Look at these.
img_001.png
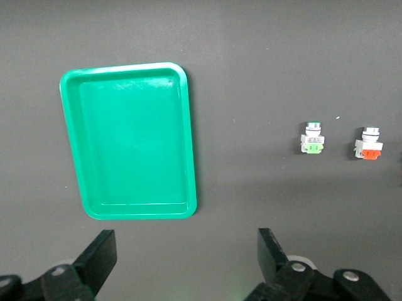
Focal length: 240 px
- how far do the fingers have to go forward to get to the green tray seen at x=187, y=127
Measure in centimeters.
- 33.5 cm.
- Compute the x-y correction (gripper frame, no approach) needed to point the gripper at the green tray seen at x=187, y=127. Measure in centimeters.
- Go 2.1 cm to the left and 8.6 cm up.
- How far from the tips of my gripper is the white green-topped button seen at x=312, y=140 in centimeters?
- It's 39.5 cm.
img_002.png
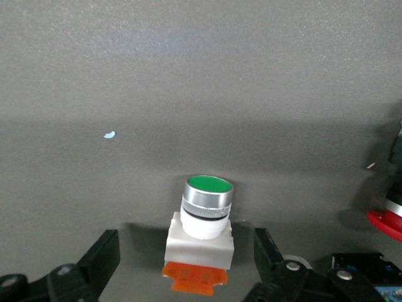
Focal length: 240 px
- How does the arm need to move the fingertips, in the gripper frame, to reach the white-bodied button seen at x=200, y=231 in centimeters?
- Shift 0.9 cm to the right, 2.4 cm up and 3.3 cm back.
